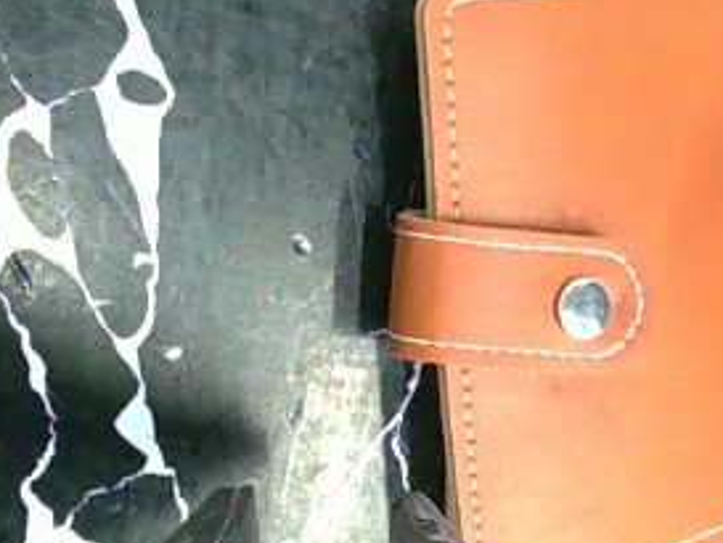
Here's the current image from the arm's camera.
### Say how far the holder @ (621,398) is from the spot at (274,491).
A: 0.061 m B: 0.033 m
A

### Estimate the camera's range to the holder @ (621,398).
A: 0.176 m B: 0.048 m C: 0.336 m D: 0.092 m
A

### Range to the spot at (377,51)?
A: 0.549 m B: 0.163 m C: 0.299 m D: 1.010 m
B

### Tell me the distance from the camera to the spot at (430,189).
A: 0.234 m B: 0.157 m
B

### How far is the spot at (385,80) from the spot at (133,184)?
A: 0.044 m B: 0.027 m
A

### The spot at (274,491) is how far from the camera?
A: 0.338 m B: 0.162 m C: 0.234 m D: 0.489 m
B

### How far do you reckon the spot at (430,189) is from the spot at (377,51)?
0.023 m.

